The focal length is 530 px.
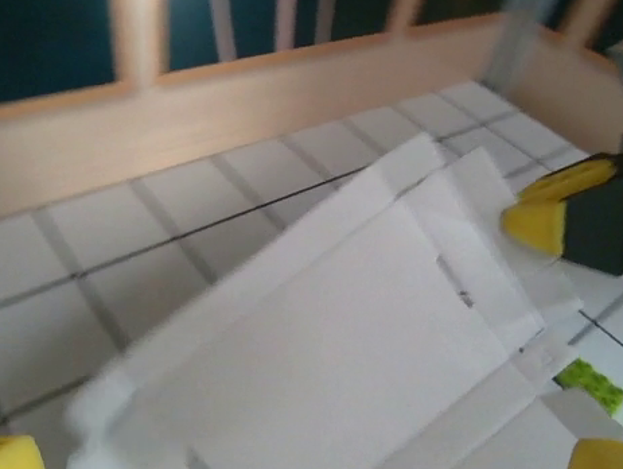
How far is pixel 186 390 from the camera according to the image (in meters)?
0.306

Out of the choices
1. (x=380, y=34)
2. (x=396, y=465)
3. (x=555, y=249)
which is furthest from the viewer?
(x=380, y=34)

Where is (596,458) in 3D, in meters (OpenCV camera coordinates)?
(0.046, 0.036, 0.084)

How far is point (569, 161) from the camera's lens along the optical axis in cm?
76.3

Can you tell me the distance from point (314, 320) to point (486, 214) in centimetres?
12.1

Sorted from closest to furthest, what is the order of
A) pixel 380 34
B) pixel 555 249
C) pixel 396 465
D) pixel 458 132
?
pixel 555 249, pixel 396 465, pixel 380 34, pixel 458 132

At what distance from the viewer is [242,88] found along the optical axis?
0.585 meters

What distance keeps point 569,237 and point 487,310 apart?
0.067 meters

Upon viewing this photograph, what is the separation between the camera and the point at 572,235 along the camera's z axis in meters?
0.299

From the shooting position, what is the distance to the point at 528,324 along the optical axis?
335 millimetres

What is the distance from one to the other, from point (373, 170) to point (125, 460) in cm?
22.2

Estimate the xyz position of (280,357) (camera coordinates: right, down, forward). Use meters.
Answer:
(-0.018, 0.074, 0.313)

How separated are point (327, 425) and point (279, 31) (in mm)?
416

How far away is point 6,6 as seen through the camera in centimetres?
39.0

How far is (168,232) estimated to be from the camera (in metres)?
0.516

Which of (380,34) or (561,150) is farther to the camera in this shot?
(561,150)

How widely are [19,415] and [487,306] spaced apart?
0.328m

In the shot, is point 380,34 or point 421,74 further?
point 421,74

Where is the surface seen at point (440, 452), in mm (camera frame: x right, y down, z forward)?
(82, 137, 329)

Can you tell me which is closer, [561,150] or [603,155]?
[603,155]

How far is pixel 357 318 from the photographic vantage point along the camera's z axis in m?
0.320

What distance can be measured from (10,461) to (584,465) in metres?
0.094

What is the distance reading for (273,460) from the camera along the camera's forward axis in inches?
12.60
